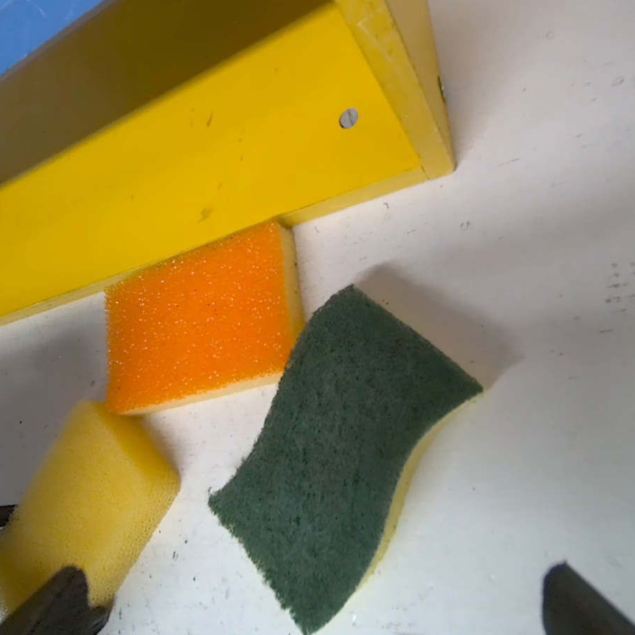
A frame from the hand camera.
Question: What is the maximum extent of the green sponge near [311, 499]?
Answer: 4 in

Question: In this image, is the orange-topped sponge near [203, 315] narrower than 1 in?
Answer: no

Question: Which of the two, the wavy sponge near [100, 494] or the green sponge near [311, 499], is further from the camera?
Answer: the wavy sponge

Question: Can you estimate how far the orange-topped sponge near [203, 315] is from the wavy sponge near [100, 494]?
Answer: 4 in

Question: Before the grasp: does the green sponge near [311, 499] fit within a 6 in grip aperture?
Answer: yes

